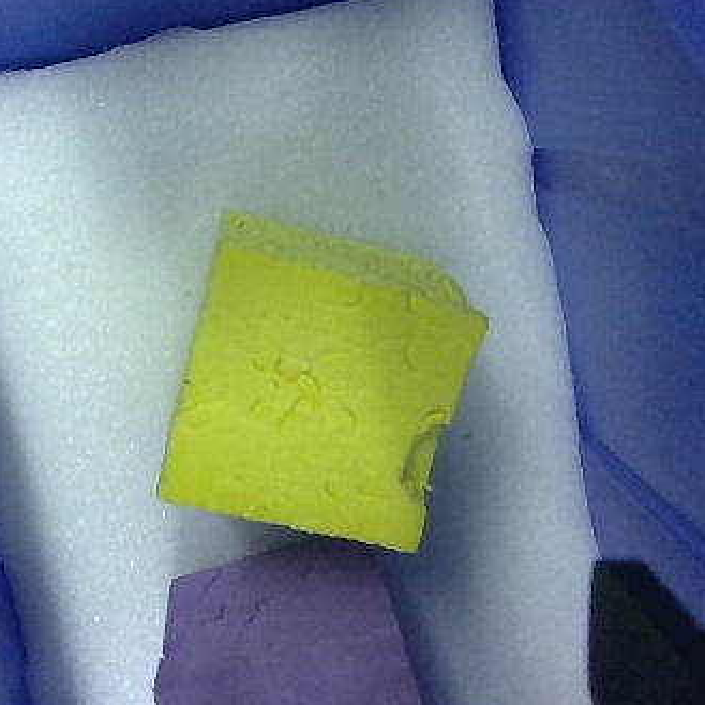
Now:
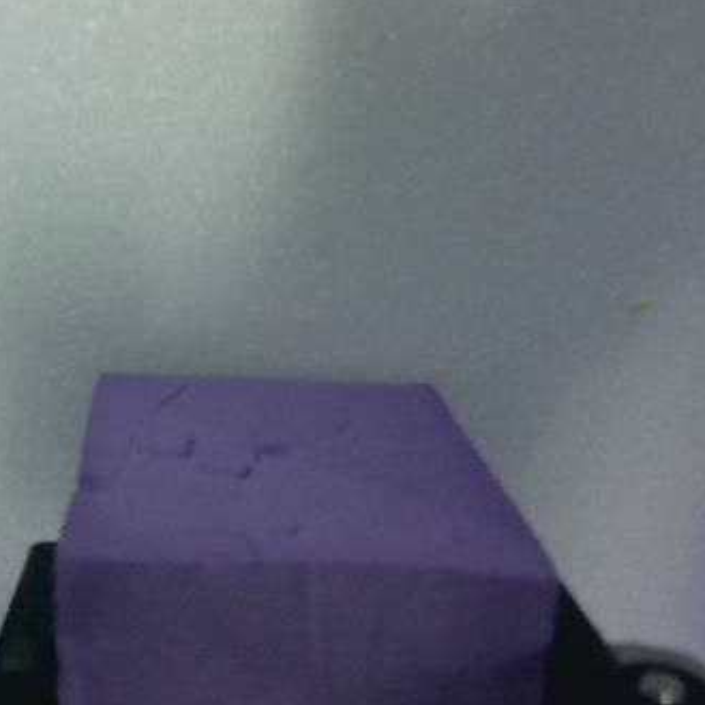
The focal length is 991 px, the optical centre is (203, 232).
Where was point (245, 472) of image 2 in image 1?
[248, 615]
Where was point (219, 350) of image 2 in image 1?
[236, 539]
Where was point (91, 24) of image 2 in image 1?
[100, 386]
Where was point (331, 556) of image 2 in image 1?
[286, 650]
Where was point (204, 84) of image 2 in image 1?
[172, 395]
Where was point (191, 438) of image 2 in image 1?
[221, 603]
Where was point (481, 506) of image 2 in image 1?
[370, 596]
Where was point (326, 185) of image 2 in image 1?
hidden
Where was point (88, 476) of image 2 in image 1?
[168, 644]
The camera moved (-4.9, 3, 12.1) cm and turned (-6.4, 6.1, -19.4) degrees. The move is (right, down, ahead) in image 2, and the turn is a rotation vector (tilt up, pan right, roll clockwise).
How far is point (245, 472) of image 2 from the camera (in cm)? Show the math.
In image 1: (248, 615)
Lens distortion: small
With the camera's turn undone = (248, 615) rotated by (6.4, -6.1, 19.4) degrees = (37, 473)
Parallax in x = 37 - 245 = -208 px
Pixels from centre = 37 - 203 = -166 px
Depth = (focal length × move right - pixels from centre × move ahead) / parallax = (991 × (-4.9) - (-166) × 12.1) / (-208) = (-4855.9 - (-2008.6)) / (-208) = -2847.3 / (-208) = 13.7 cm
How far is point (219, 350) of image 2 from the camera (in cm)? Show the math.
In image 1: (236, 539)
Lens distortion: small
With the camera's turn undone = (236, 539) rotated by (6.4, -6.1, 19.4) degrees = (49, 401)
Parallax in x = 49 - 219 = -170 px
Pixels from centre = 49 - 203 = -154 px
Depth = (focal length × move right - pixels from centre × move ahead) / parallax = (991 × (-4.9) - (-154) × 12.1) / (-170) = (-4855.9 - (-1863.4)) / (-170) = -2992.5 / (-170) = 17.6 cm
